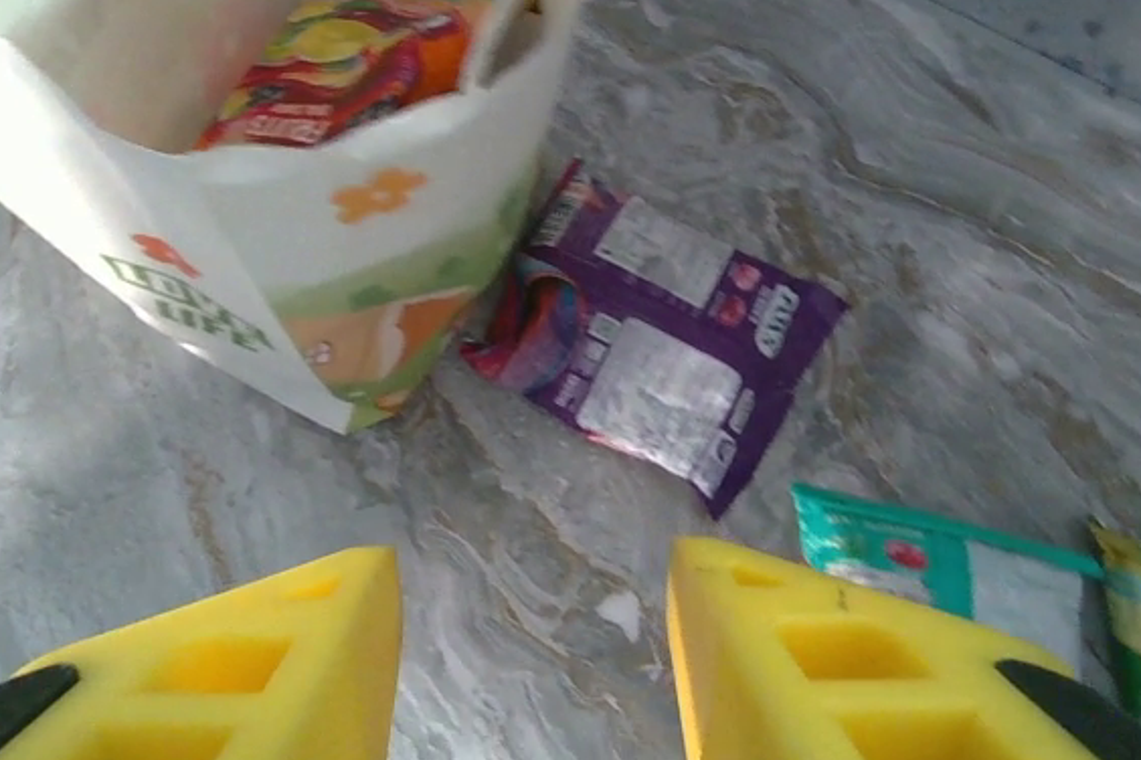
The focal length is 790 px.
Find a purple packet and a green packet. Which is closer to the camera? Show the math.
Purple packet: at (648, 332), depth: about 38.5 cm
Green packet: at (1006, 583), depth: about 33.0 cm
Compare the depths: 33.0 < 38.5
Closer to the camera: green packet
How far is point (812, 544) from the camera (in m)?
0.346
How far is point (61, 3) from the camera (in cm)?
26.2
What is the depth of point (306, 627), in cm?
7.1
